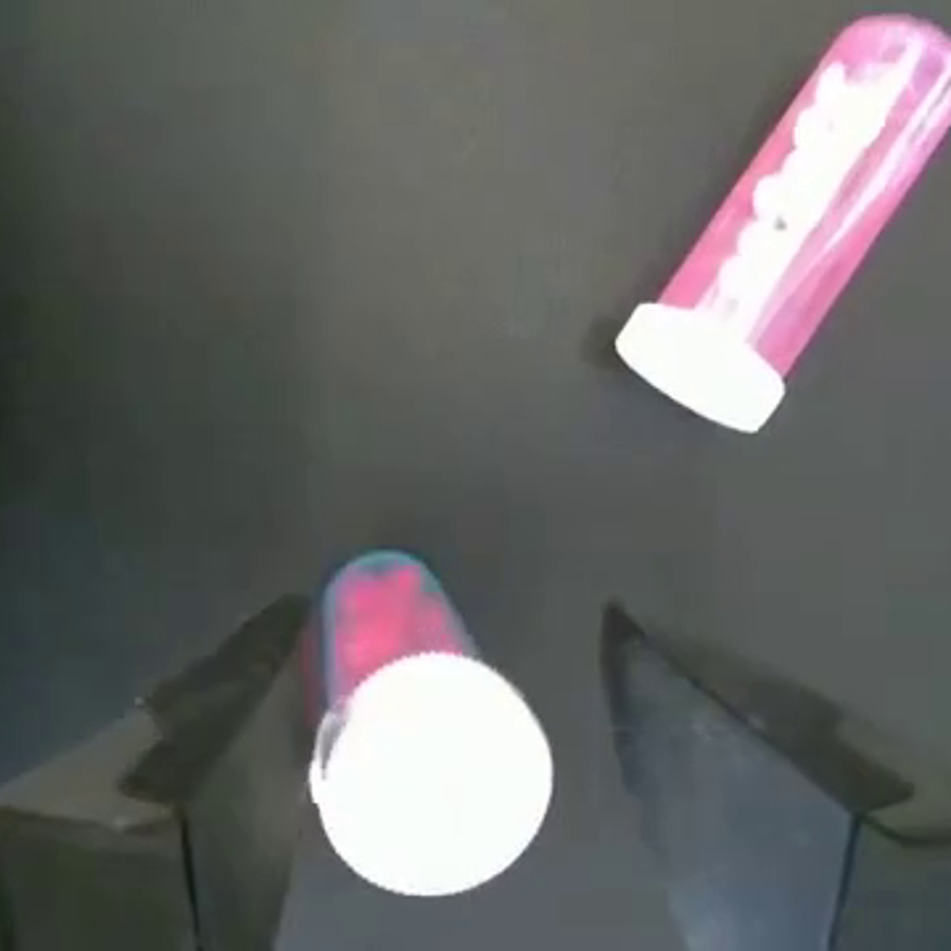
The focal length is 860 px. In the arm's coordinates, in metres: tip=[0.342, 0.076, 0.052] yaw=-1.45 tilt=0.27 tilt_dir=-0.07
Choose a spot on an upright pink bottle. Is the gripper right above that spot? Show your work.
Upright pink bottle: pixel (418, 740)
Going straight down, the gripper lands at: (464, 633)
Gap right in the image ≈ -0.008 m
Gap up in the image ≈ -0.007 m
Image right, in the arm's axes = (cos(yaw), sin(yaw)) = (cos(-1.45), sin(-1.45)) = (0.121, -0.993)
Image up, in the arm's axes = (-sin(yaw), cos(yaw)) = (0.993, 0.121)
Move = gap right × image right + gap up × image up = -0.008 × (0.121, -0.993) + (-0.007) × (0.993, 0.121) = (-0.008, 0.007) m
Goal = tip + move = (0.342, 0.076) + (-0.008, 0.007) = (0.334, 0.083) m
Distance to move = √((-0.008)² + 0.007²) = 0.011 m
Lined up (within 0.02 m)? 0.011 < 0.02, so yes
